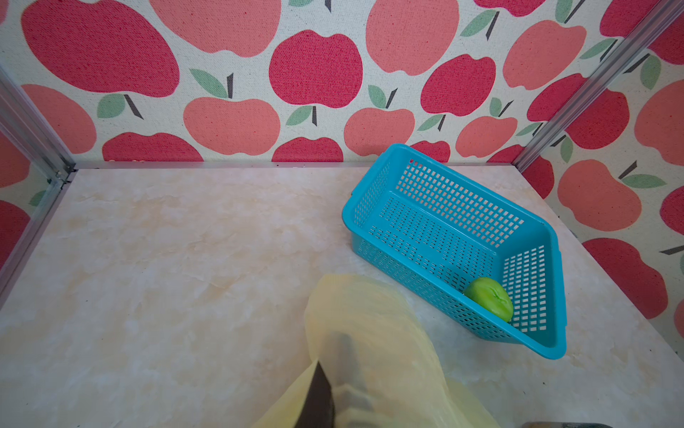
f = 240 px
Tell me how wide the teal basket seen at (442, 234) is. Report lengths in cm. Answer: about 25.2 centimeters
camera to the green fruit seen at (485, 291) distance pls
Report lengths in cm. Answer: about 38.9 centimeters
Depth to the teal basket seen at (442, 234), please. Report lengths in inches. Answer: about 21.1 inches
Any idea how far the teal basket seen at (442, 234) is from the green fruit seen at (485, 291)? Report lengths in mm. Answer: about 165 millimeters
